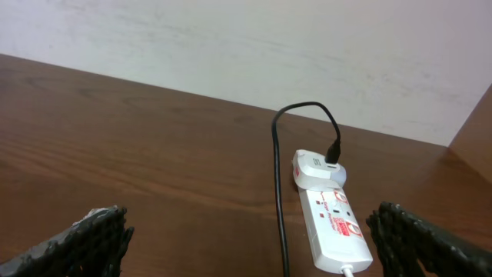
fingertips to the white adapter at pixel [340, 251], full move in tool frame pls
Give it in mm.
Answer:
104 millimetres to the right; 151 millimetres down; 121 millimetres forward
